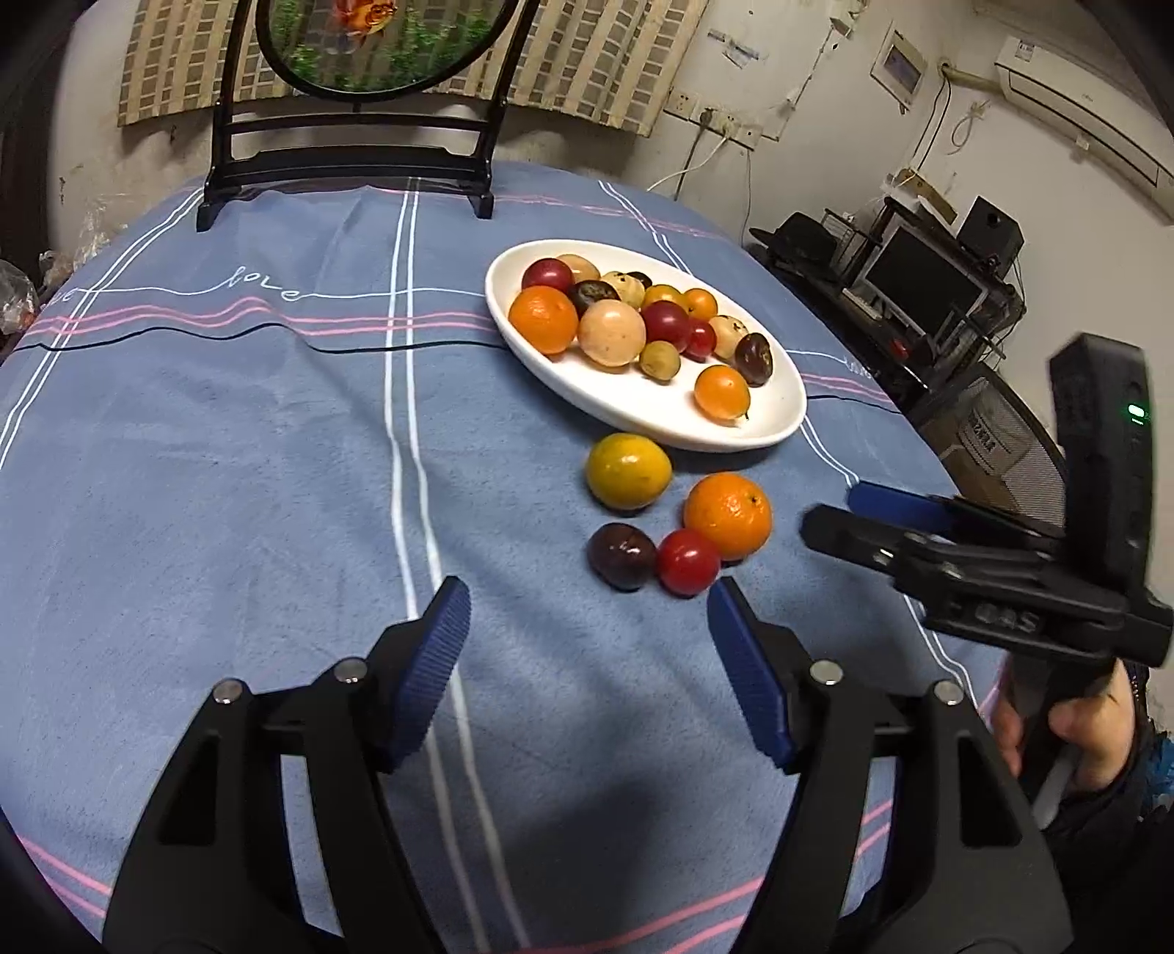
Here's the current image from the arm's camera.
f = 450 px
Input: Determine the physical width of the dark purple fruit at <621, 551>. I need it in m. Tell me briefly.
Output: Looks like 0.031m.
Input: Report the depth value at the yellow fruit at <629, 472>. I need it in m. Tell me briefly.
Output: Its depth is about 0.210m.
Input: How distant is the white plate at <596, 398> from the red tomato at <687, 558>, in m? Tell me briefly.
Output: The distance is about 0.092m.
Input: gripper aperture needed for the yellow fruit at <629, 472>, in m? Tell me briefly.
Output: About 0.038m.
